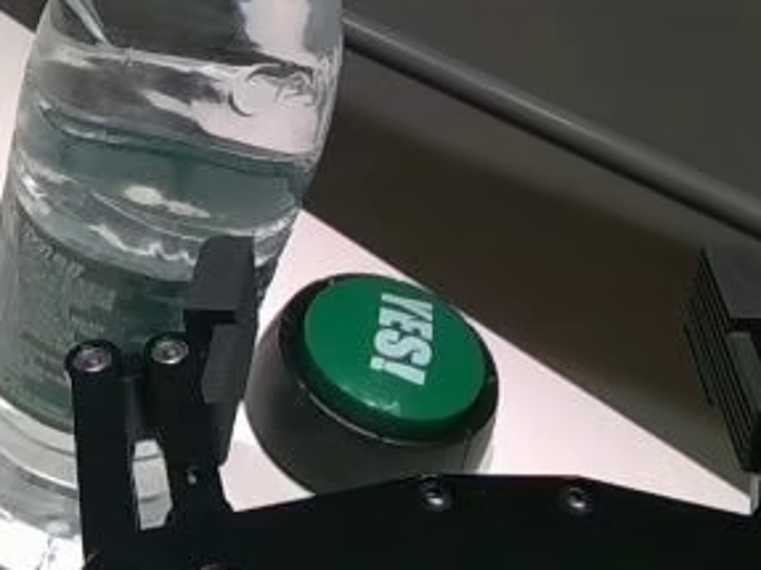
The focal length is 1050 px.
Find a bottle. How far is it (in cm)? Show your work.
Position in the image: (147, 186)
Opposite edges: (19, 101), (309, 188)
Span in the image = sqrt((309 - 19)^2 + (188 - 101)^2) = 303 px
Physical span ≈ 5.9 cm
Distance = focal length * physical span / span in the image = 1050 * 5.9 / 303 = 20.4 cm
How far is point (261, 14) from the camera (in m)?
0.187
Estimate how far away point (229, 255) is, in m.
0.169
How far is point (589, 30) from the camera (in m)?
0.807
